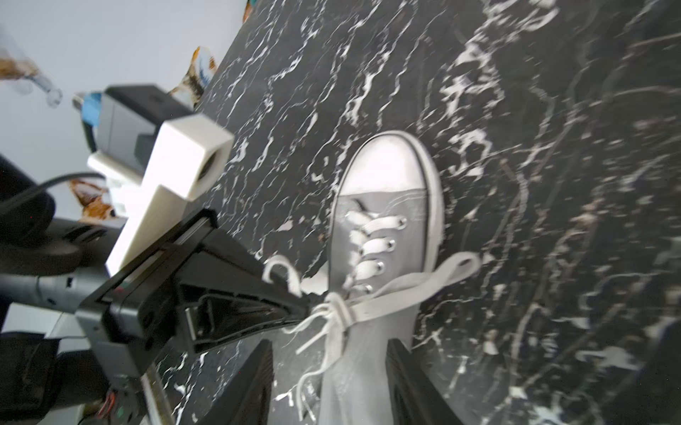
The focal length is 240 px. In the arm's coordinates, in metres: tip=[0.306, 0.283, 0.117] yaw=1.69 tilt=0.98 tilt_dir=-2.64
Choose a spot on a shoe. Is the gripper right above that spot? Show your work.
Shoe: at (388, 205)
Where the gripper would land: (386, 345)
Offset right in the picture ≈ 0.009 m
Offset up in the picture ≈ 0.082 m
Picture right, in the arm's axes = (cos(yaw), sin(yaw)) = (cos(1.69), sin(1.69)) = (-0.119, 0.993)
Picture up, in the arm's axes = (-sin(yaw), cos(yaw)) = (-0.993, -0.119)
Move = offset right × picture right + offset up × picture up = 0.009 × (-0.119, 0.993) + 0.082 × (-0.993, -0.119) = (-0.082, -0.001) m
New position = tip + move = (0.306, 0.283) + (-0.082, -0.001) = (0.224, 0.282) m
Length of the move = √((-0.082)² + (-0.001)²) = 0.082 m
Lined up (within 0.02 m)? 0.082 ≥ 0.02, so no
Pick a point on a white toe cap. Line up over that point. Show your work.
White toe cap: at (384, 169)
Where the gripper would land: (386, 345)
Offset right in the picture ≈ 0.008 m
Offset up in the picture ≈ 0.112 m
Picture right, in the arm's axes = (cos(yaw), sin(yaw)) = (cos(1.69), sin(1.69)) = (-0.119, 0.993)
Picture up, in the arm's axes = (-sin(yaw), cos(yaw)) = (-0.993, -0.119)
Move = offset right × picture right + offset up × picture up = 0.008 × (-0.119, 0.993) + 0.112 × (-0.993, -0.119) = (-0.112, -0.005) m
New position = tip + move = (0.306, 0.283) + (-0.112, -0.005) = (0.194, 0.278) m
Length of the move = √((-0.112)² + (-0.005)²) = 0.112 m
Lined up before moving (within 0.02 m)? 0.112 ≥ 0.02, so no
